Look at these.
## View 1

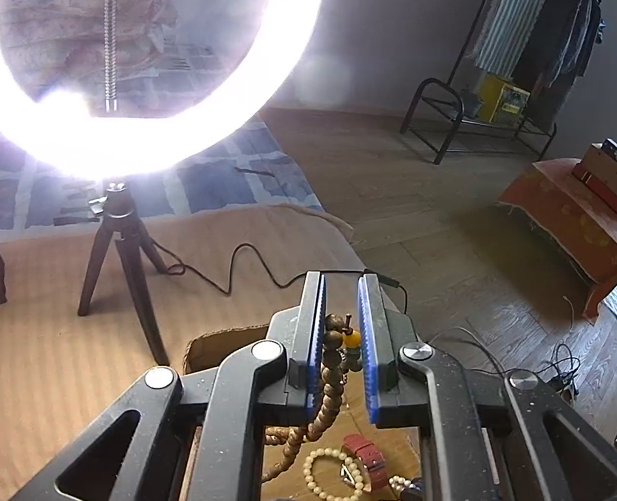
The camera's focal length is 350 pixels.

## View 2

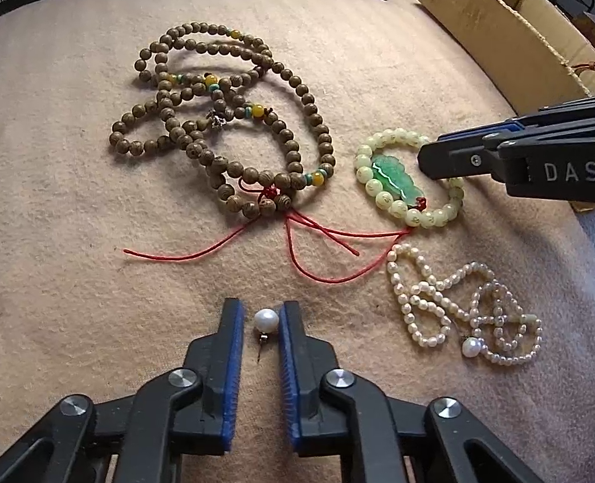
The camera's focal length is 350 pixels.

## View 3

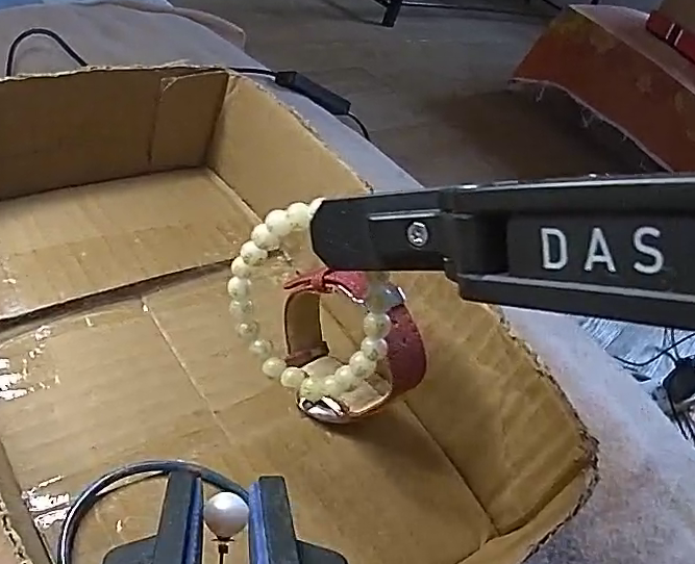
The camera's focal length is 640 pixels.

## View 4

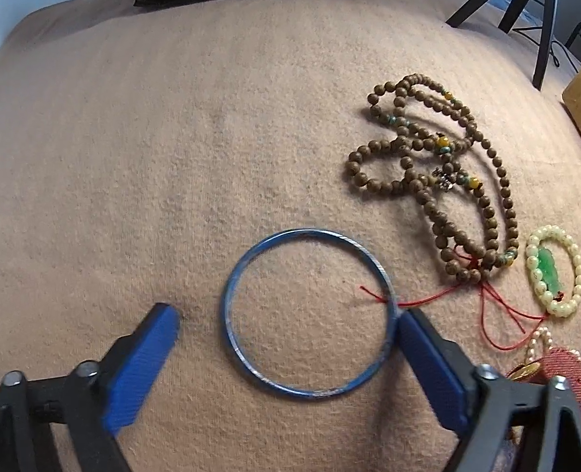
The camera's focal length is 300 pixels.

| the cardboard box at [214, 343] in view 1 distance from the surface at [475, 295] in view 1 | 37.4 in |
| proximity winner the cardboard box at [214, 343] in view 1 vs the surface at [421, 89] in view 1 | the cardboard box at [214, 343] in view 1 |
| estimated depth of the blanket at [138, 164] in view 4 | 5.3 in |
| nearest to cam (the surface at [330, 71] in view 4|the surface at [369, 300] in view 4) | the surface at [369, 300] in view 4 |
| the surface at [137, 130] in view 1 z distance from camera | 8.3 in |
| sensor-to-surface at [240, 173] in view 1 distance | 25.3 in |
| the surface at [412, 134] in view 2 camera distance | 6.9 in |
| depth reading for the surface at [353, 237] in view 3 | 6.3 in |
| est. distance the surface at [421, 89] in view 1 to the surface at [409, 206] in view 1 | 31.6 in |
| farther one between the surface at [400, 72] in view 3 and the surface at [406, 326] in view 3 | the surface at [400, 72] in view 3 |
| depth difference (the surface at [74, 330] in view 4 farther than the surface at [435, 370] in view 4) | 0.9 in |
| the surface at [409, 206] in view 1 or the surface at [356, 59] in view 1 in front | the surface at [409, 206] in view 1 |
